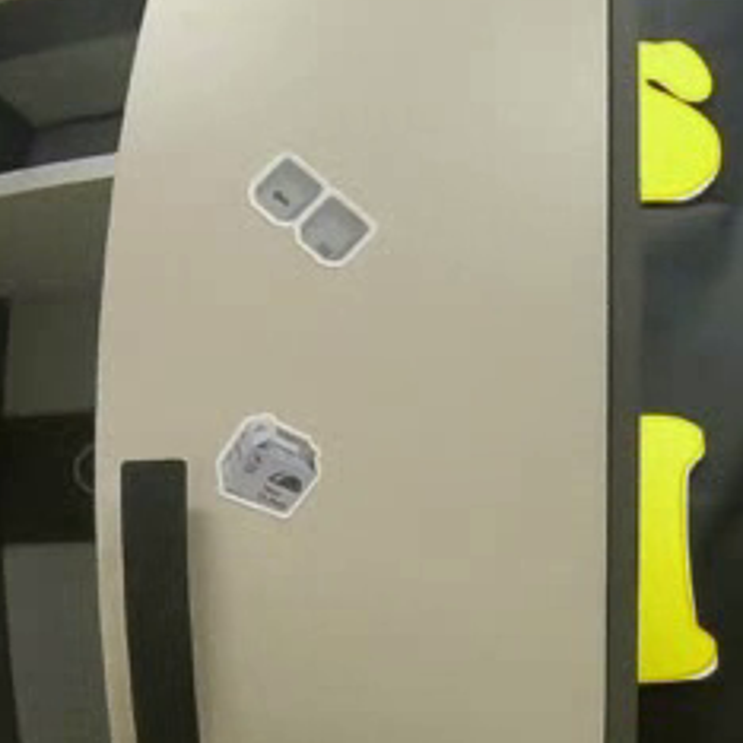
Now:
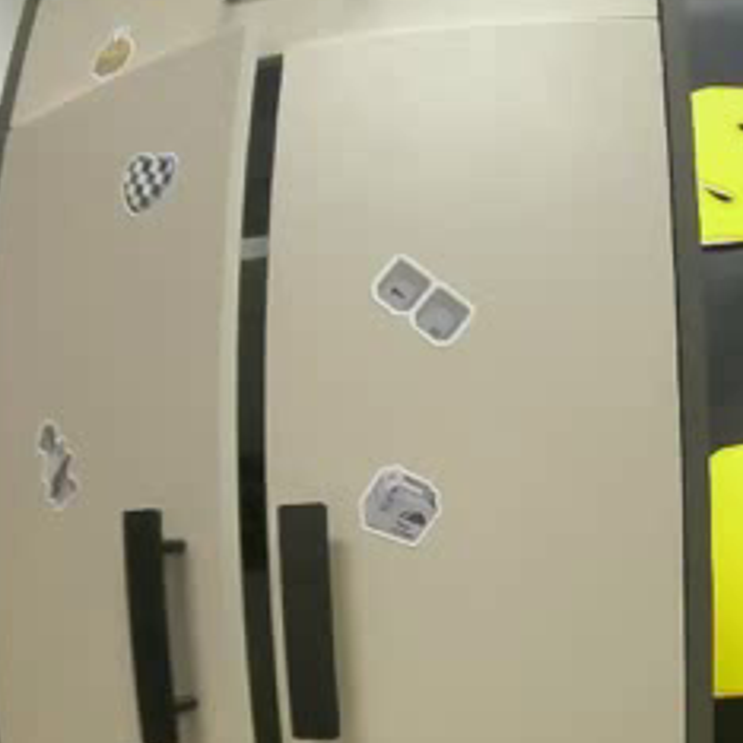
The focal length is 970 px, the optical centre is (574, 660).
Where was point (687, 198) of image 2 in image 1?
[627, 127]
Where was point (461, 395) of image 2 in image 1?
[357, 324]
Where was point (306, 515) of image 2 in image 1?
[161, 474]
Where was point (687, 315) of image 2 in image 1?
[621, 252]
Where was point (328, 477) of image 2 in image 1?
[188, 427]
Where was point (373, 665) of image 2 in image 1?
[236, 647]
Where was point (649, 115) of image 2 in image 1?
[589, 36]
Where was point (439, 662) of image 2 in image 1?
[317, 646]
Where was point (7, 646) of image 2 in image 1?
out of view
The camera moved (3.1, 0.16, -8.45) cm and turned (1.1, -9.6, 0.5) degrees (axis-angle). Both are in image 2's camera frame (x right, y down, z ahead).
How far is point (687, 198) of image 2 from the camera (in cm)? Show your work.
Same point in image 1: (627, 127)
Lens distortion: too large to triangulate
Estimated depth ≈ 50.0 cm
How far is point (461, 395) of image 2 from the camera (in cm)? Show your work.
Same point in image 1: (357, 324)
Lens distortion: too large to triangulate
Estimated depth ≈ 51.8 cm
